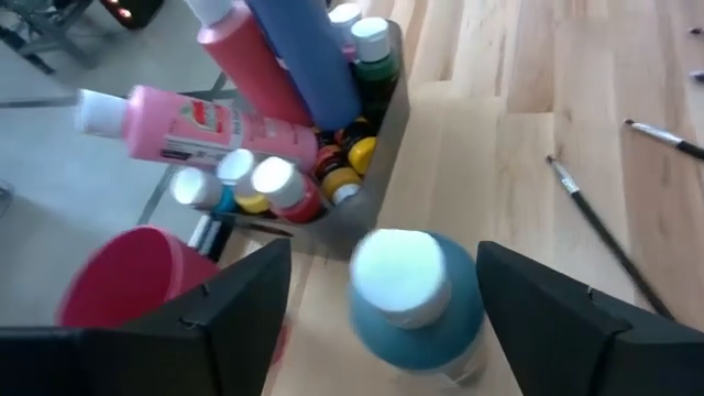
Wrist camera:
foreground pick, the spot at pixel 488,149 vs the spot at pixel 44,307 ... The spot at pixel 488,149.
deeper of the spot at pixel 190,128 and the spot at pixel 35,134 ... The spot at pixel 35,134.
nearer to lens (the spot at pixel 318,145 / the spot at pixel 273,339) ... The spot at pixel 273,339.
